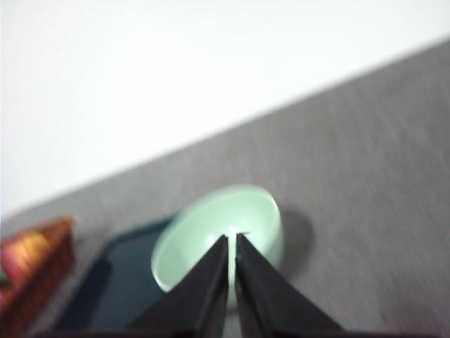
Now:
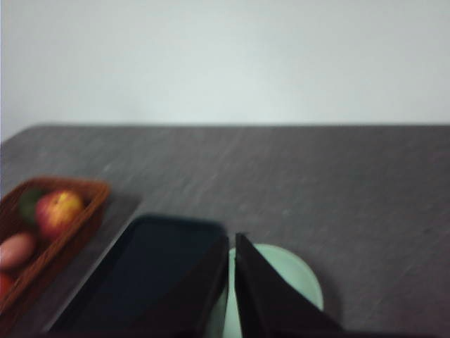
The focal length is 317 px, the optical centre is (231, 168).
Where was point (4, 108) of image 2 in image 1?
out of view
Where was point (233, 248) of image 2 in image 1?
on the gripper
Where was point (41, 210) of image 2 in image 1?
[5, 254]
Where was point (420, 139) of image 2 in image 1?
[356, 91]
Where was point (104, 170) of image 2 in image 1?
[75, 221]
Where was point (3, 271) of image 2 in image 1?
out of view
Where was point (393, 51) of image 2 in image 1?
[302, 26]
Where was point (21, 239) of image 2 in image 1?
out of view
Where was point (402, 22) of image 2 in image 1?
out of view
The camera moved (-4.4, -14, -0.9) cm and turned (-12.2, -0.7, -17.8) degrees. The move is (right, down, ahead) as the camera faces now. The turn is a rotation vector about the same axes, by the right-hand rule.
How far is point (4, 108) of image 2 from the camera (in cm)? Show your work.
In image 1: out of view, so can't triangulate
Estimated depth ≈ 98.9 cm
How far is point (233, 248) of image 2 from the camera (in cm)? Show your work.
In image 1: it moves with the camera, so can't triangulate
Estimated depth ≈ 11.1 cm
